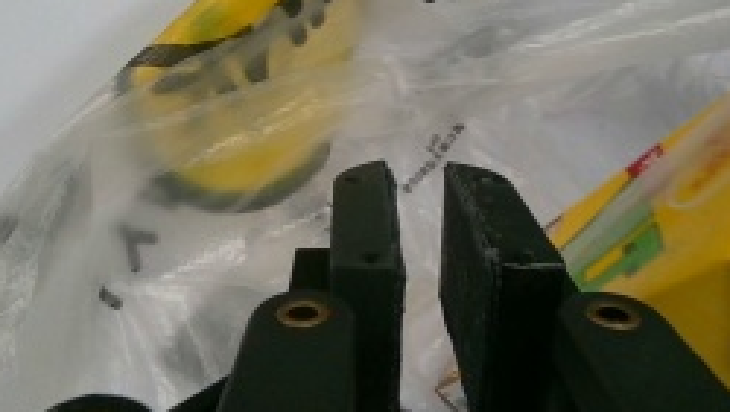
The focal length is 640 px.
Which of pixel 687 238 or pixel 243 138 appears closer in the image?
pixel 687 238

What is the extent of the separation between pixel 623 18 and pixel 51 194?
174 millimetres

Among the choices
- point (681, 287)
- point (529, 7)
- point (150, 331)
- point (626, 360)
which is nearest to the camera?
point (626, 360)

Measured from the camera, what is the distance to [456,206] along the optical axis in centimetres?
9.7

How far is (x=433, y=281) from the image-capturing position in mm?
199

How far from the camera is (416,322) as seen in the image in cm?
19.1

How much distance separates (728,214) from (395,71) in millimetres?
126

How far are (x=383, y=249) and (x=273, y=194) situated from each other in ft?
0.349

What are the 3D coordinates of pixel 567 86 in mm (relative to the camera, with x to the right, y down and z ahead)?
(81, -48, 255)

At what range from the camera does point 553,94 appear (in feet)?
0.822

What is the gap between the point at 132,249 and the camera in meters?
0.162

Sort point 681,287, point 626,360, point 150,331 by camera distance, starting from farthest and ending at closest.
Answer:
point 150,331, point 681,287, point 626,360

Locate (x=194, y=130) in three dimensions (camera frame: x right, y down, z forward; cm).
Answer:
(-4.4, -2.0, 16.2)

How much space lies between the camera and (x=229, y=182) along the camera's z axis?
0.574 ft

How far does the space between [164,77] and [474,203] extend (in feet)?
0.296

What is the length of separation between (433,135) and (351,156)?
0.106 feet

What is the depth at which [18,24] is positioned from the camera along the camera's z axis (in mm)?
198

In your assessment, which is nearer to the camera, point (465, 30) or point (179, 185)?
point (179, 185)

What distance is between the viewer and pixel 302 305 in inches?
2.94

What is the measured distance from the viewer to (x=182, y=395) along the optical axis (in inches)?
6.21

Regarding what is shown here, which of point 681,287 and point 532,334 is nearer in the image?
point 532,334

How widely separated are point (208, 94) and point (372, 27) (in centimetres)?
6.3

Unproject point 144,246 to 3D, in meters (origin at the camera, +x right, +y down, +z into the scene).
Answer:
(-0.057, 0.011, 0.163)
